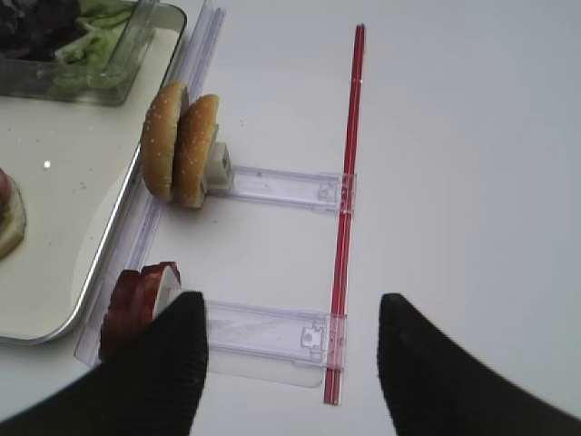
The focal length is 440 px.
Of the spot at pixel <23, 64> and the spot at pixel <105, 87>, the spot at pixel <105, 87> is lower.
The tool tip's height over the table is 21.0 cm.
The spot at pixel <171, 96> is 9.4 cm above the table.
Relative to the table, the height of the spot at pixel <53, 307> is 0.0 cm.
